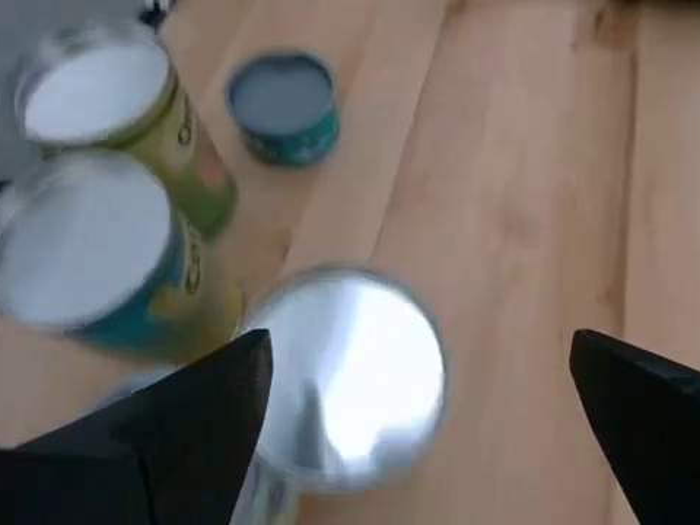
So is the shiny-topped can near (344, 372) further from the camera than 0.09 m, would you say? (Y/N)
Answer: Y
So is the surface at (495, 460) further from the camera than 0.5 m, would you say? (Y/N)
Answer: N
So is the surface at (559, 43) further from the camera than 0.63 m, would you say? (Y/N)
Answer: N
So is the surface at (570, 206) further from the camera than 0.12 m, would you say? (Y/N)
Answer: Y
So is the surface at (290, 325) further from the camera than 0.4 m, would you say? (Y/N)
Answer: N
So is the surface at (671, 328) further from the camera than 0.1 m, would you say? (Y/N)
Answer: Y
